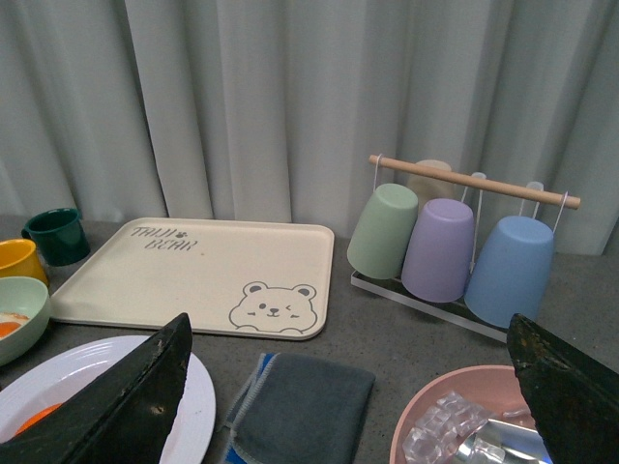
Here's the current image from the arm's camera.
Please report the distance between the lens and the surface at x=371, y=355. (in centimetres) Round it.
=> I'd say 45cm.
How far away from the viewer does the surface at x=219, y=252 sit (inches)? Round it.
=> Around 25in.
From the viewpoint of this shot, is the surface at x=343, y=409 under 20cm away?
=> No
